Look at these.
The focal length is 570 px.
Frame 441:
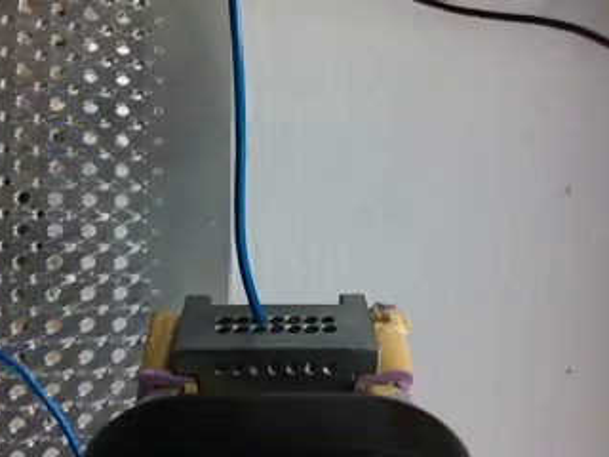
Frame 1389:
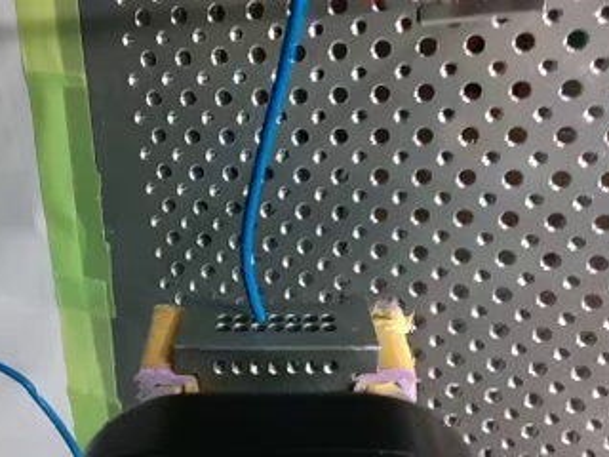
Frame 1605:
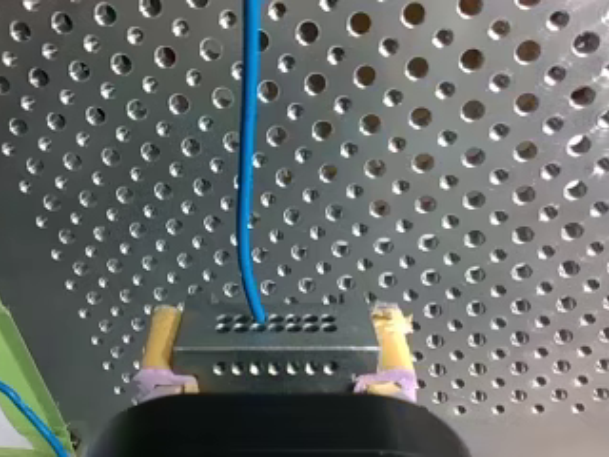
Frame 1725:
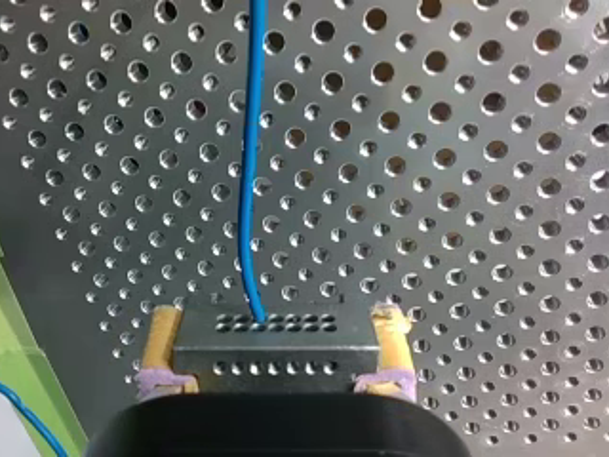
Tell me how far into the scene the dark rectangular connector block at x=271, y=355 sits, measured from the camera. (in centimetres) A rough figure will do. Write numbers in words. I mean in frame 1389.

twelve centimetres

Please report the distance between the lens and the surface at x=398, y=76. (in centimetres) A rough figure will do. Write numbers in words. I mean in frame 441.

forty-four centimetres

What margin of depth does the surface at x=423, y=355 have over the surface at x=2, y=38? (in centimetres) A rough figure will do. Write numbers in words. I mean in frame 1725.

six centimetres

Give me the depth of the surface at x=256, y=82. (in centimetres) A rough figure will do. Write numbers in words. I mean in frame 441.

forty centimetres

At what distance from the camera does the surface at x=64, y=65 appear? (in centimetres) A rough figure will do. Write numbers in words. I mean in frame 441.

thirty-six centimetres

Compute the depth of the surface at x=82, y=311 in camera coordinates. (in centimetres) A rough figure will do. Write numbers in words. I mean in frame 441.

thirty-six centimetres

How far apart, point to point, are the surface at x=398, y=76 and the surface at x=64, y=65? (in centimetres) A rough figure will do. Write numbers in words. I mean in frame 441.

twenty-four centimetres

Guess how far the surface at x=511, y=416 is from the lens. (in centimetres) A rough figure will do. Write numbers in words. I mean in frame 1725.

thirty-one centimetres

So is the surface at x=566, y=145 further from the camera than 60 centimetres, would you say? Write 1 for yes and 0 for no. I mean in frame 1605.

0

